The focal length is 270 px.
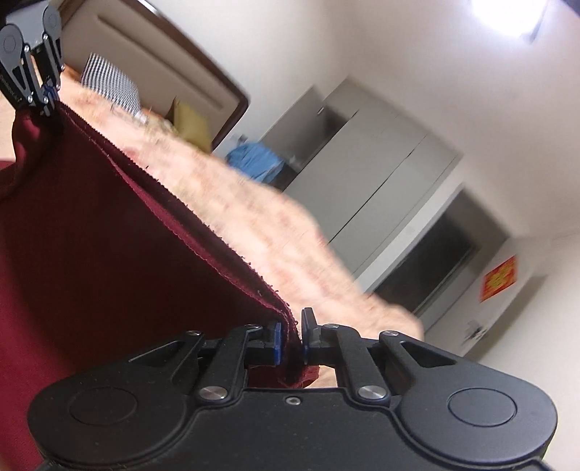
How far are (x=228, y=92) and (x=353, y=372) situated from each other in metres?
2.350

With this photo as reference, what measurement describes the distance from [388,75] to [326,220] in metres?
2.005

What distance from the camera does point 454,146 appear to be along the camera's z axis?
2.560 meters

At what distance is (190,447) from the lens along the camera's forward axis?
0.124ft

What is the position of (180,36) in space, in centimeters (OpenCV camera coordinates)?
(-74.8, -139.0, 126.1)

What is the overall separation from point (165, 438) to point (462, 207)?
3.641m

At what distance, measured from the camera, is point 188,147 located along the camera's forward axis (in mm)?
1215

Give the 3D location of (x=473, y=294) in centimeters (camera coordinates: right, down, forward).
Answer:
(178.0, 46.6, 225.4)

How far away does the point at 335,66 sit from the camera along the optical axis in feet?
9.096

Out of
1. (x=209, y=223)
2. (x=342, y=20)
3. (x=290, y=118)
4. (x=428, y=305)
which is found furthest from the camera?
(x=428, y=305)

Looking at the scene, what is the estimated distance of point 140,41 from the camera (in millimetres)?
1080

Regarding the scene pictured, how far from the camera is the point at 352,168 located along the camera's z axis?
2945 millimetres

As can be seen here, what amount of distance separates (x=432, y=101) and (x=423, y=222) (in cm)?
143.4

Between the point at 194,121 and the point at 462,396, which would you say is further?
the point at 194,121

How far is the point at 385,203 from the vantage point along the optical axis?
2807 millimetres

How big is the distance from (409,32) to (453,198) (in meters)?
1.820

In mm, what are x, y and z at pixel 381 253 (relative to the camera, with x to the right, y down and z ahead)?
(934, 63, 2802)

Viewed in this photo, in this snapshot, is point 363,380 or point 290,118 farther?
point 290,118

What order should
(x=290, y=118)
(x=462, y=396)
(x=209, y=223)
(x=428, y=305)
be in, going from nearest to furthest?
1. (x=462, y=396)
2. (x=209, y=223)
3. (x=290, y=118)
4. (x=428, y=305)

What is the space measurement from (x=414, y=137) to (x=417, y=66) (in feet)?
2.812

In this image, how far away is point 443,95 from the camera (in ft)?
7.382

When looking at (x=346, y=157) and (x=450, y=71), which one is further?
(x=346, y=157)

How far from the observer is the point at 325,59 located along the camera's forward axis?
2.580 metres
